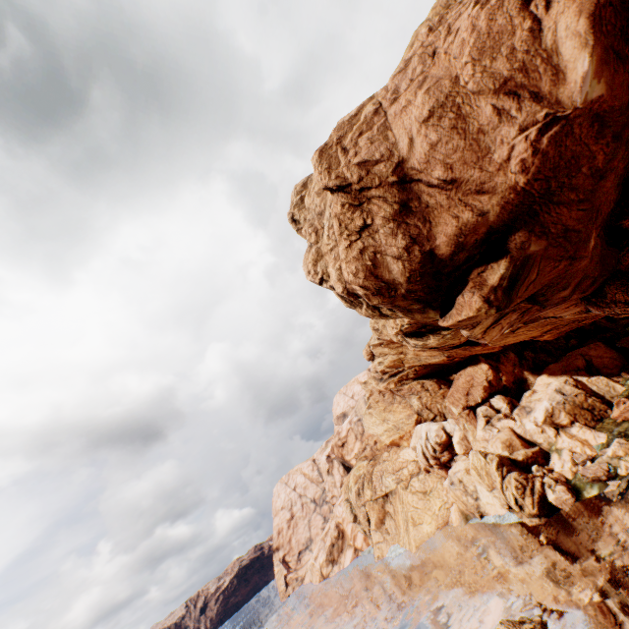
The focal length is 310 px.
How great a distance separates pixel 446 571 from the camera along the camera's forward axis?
1517 inches

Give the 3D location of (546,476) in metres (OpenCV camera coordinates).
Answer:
(26.40, 18.36, 35.72)

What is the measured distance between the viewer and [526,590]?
87.1ft

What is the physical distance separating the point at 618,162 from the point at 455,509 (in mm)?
52360

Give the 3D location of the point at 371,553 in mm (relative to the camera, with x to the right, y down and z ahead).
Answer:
(12248, 50983, 67000)

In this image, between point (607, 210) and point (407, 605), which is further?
point (407, 605)

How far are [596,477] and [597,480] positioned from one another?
511 millimetres

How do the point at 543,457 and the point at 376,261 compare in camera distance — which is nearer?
the point at 376,261

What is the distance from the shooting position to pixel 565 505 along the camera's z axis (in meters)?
32.2

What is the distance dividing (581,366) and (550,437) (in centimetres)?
1145

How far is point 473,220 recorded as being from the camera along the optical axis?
623 inches

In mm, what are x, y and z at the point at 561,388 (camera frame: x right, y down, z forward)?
(31388, 9423, 39938)

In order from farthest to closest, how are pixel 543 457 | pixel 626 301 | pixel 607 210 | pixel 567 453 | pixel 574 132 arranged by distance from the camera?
pixel 543 457, pixel 567 453, pixel 626 301, pixel 607 210, pixel 574 132

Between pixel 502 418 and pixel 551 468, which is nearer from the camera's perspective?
pixel 551 468

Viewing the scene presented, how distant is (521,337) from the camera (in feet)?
126

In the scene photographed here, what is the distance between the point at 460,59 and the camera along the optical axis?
574 inches

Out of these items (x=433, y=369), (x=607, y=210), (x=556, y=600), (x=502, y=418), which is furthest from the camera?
(x=433, y=369)

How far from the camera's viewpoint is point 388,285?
63.8ft

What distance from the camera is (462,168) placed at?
49.8 ft

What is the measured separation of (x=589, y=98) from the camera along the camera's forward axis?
486 inches

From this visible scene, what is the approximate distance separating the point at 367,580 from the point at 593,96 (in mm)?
69774

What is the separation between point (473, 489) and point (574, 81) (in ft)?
162

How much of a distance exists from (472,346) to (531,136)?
119ft
